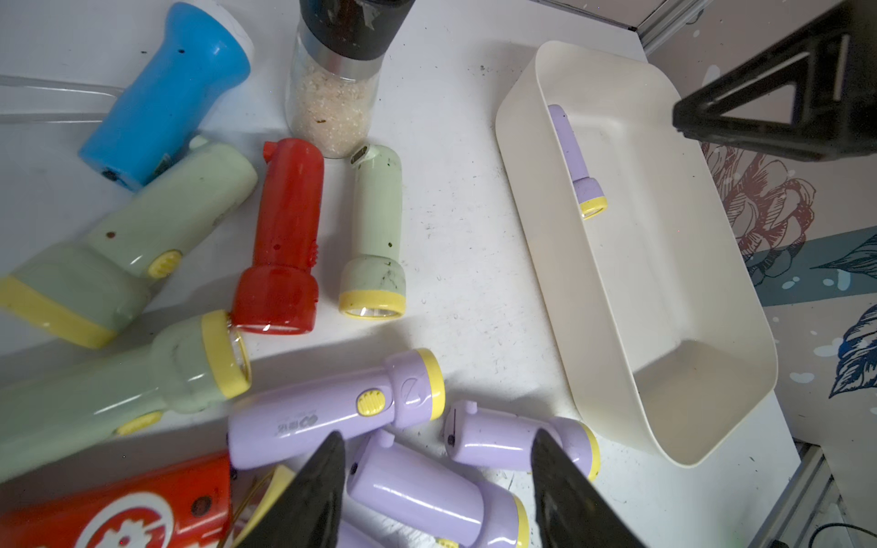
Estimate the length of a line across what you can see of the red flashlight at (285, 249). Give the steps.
Physical size ≈ 12.0 cm
Opposite edges: (269, 333), (307, 142)
Size in pixels = √((307 - 269)² + (333 - 142)²) = 195 px
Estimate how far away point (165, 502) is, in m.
0.14
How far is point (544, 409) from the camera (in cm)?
28.3
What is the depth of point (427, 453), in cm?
23.0
